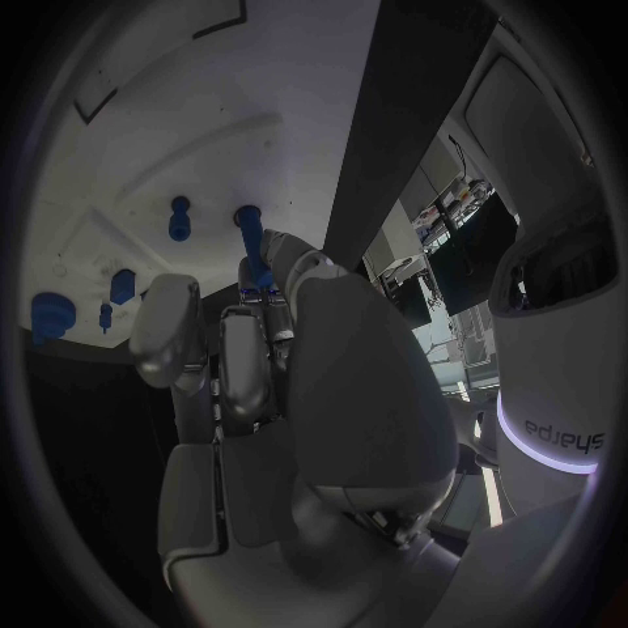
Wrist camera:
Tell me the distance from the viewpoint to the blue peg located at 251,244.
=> Close to 12.9 centimeters.
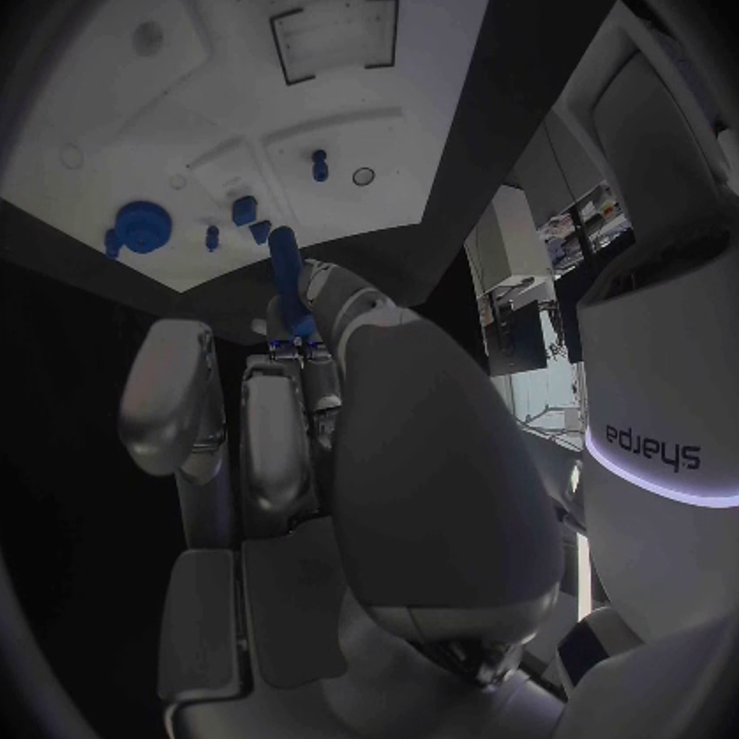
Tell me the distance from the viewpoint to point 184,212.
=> Close to 17.2 centimeters.
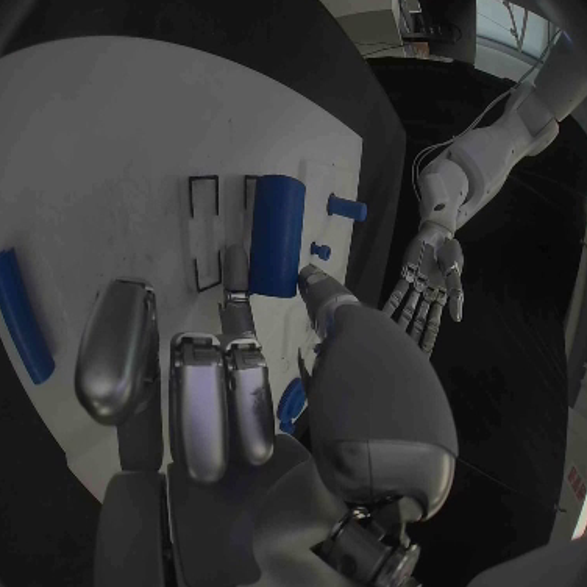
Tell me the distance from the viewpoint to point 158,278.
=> Close to 10.8 centimeters.
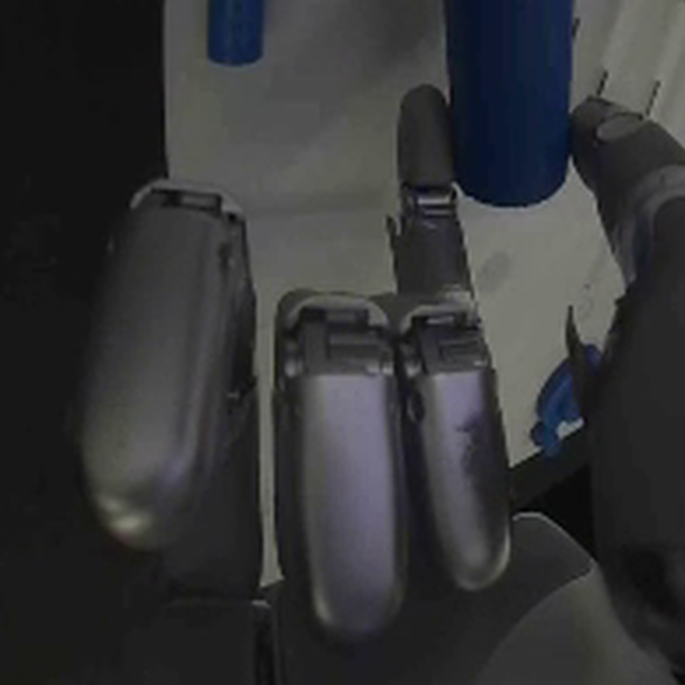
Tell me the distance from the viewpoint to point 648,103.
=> Close to 15.7 centimeters.
